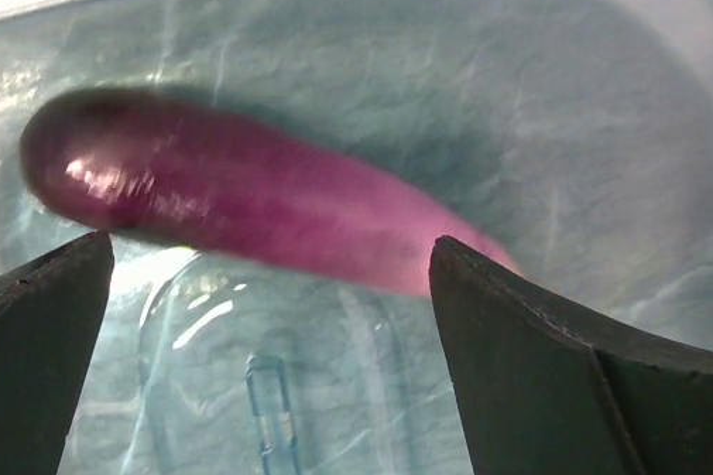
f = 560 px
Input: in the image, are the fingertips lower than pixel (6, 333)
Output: No.
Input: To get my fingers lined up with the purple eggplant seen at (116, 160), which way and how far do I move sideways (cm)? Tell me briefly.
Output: 4 centimeters to the left, roughly.
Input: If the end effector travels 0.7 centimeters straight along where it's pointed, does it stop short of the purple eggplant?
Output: yes
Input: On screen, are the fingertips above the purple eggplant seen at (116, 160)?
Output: No.
